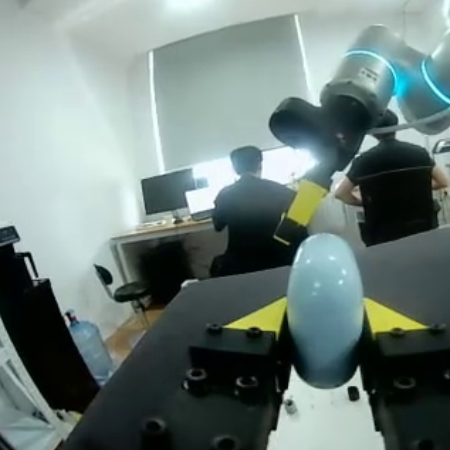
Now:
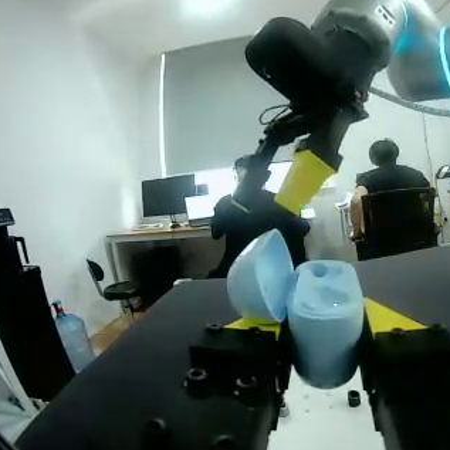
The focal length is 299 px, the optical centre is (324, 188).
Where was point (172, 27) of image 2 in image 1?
[157, 24]
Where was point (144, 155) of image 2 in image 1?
[140, 153]
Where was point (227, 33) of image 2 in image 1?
[214, 24]
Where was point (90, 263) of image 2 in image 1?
[97, 268]
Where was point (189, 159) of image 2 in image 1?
[186, 153]
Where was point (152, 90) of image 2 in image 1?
[143, 87]
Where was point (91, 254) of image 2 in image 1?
[98, 259]
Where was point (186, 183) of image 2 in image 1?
[185, 178]
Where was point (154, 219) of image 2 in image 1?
[156, 216]
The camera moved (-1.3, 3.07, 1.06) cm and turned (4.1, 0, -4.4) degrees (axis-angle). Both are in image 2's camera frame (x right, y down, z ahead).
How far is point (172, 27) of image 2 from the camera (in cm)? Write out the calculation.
Match in image 1: (157, 24)
Lens distortion: too large to triangulate
Depth ~ 210.6 cm
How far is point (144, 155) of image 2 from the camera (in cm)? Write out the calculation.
Match in image 1: (140, 153)
Lens distortion: too large to triangulate
Depth ~ 253.1 cm
